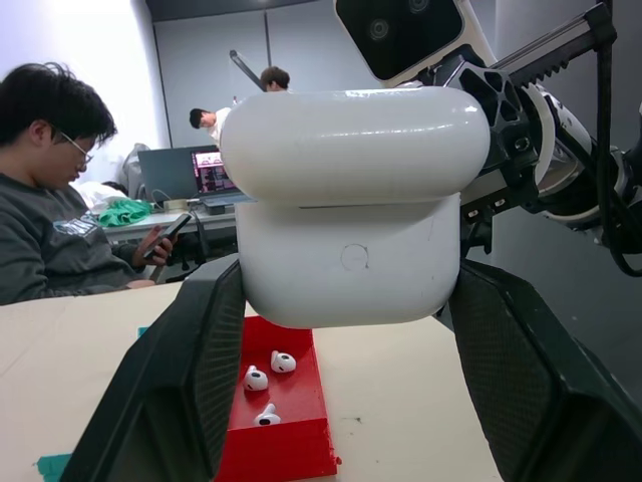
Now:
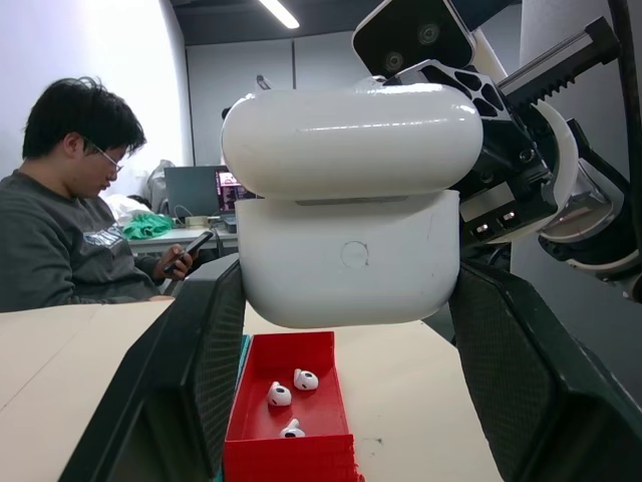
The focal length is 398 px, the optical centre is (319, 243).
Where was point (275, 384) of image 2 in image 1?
[251, 368]
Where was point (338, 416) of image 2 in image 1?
[316, 398]
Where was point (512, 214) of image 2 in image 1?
moved
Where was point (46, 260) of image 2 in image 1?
[15, 254]
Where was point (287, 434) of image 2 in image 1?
[262, 420]
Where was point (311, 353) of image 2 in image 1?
[288, 335]
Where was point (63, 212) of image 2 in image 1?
[30, 202]
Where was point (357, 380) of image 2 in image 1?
[336, 358]
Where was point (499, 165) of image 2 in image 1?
hidden
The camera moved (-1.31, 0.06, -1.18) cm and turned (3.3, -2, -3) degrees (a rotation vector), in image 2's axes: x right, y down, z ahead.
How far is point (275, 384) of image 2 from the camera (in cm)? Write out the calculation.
Match in image 1: (251, 368)
Lens distortion: small
Without the rotation = (251, 368) rotated by (-3.3, 2, 3) degrees = (257, 389)
Disparity in x = 257 − 275 = -18 px
Pixels from centre = 257 − 319 = -62 px
Depth = (focal length × move right − pixels from centre × move ahead) ÷ disparity = (398 × (-1.31) − (-62) × (-1.18)) ÷ (-18) = (-521.38 − 73.16) ÷ (-18) = -594.54 ÷ (-18) = 33.0 cm
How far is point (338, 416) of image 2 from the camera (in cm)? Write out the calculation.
Match in image 1: (316, 398)
Lens distortion: small
Without the rotation = (316, 398) rotated by (-3.3, 2, 3) degrees = (321, 425)
Disparity in x = 321 − 338 = -17 px
Pixels from centre = 321 − 319 = 2 px
Depth = (focal length × move right − pixels from centre × move ahead) ÷ disparity = (398 × (-1.31) − 2 × (-1.18)) ÷ (-17) = (-521.38 − (-2.36)) ÷ (-17) = -519.02 ÷ (-17) = 30.5 cm
